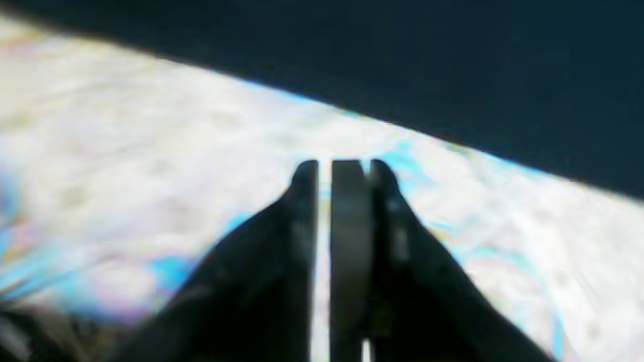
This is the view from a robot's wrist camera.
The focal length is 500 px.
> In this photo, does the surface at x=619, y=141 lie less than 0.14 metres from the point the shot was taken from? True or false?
False.
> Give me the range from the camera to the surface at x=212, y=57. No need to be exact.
0.21 metres.
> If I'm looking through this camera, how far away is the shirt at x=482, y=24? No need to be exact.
0.24 metres.
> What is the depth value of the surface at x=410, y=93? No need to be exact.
0.23 metres.
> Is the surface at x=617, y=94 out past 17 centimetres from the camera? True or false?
True.
